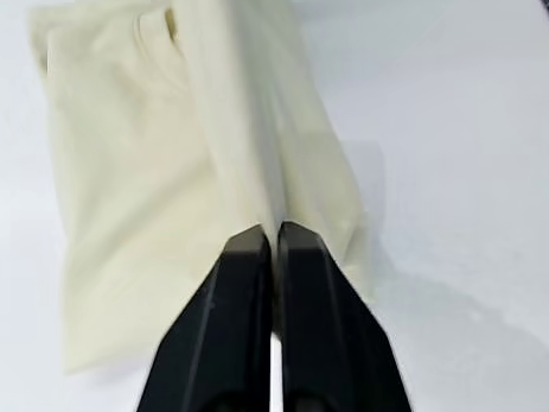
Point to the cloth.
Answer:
[238, 106]

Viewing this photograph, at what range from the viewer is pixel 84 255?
19.9 cm

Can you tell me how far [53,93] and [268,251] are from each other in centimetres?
22.1

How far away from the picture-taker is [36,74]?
0.26 metres

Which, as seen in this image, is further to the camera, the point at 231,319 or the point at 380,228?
the point at 380,228

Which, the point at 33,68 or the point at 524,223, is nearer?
the point at 524,223

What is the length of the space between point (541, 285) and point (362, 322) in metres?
0.15

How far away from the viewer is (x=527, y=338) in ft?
0.51

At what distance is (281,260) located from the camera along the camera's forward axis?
75 mm

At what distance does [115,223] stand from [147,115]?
0.221ft

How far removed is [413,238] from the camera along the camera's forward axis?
0.18 meters

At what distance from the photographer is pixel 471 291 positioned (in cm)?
16.9

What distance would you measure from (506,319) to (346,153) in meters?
0.12

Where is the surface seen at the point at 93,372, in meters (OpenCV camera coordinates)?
(-0.089, 0.082, 0.180)

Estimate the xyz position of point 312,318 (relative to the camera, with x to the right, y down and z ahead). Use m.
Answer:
(0.007, 0.019, 0.060)

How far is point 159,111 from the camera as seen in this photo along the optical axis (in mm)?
223

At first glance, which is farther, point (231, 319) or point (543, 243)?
point (543, 243)

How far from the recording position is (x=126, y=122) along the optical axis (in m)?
0.22
